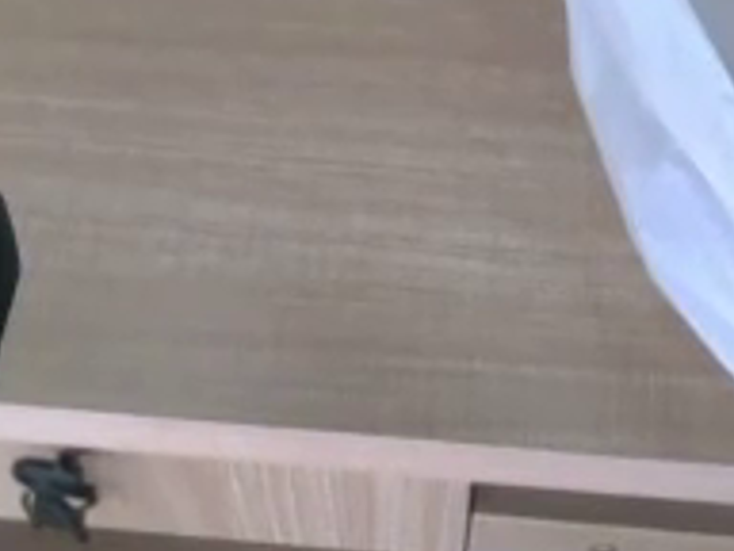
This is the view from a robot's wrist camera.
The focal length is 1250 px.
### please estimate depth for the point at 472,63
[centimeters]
Around 47.7cm.

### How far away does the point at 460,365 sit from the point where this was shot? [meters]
That's 0.403m.

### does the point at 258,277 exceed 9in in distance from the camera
Yes.

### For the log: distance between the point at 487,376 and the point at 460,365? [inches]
They're about 0.4in apart.

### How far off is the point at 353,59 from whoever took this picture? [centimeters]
Roughly 47.9cm from the viewpoint.

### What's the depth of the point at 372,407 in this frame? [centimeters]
Approximately 39.4cm.

